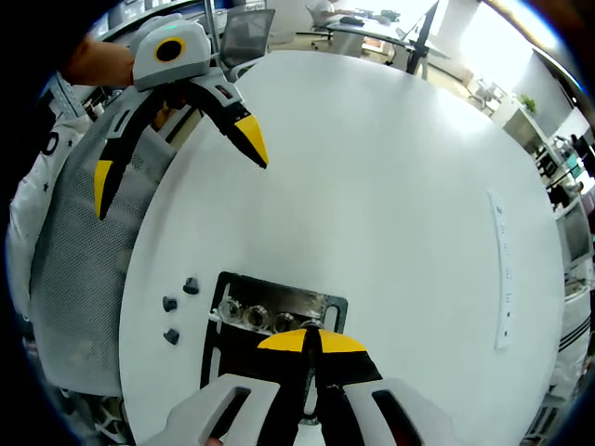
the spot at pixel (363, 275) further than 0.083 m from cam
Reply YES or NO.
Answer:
YES
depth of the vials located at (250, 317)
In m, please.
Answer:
about 0.139 m
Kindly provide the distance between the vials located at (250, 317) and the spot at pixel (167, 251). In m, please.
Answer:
about 0.150 m
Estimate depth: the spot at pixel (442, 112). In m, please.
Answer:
about 0.335 m
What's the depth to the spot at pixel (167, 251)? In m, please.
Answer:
about 0.201 m
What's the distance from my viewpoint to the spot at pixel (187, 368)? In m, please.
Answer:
about 0.157 m
